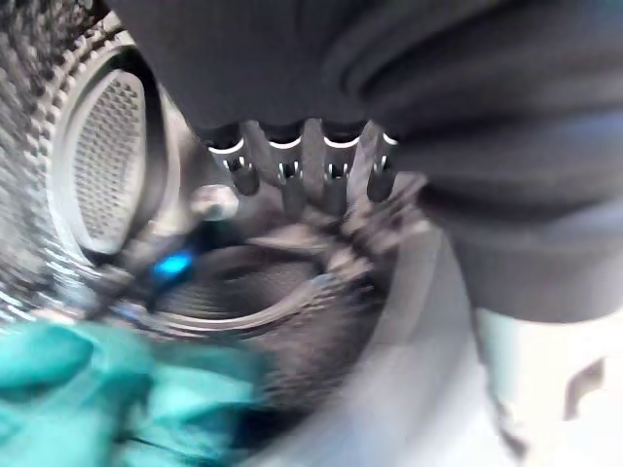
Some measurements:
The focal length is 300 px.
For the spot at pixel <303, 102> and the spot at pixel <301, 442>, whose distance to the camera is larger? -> the spot at pixel <301, 442>
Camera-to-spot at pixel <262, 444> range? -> about 0.148 metres
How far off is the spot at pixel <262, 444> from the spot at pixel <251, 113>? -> about 0.148 metres
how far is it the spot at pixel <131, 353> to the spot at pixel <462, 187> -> about 0.172 metres
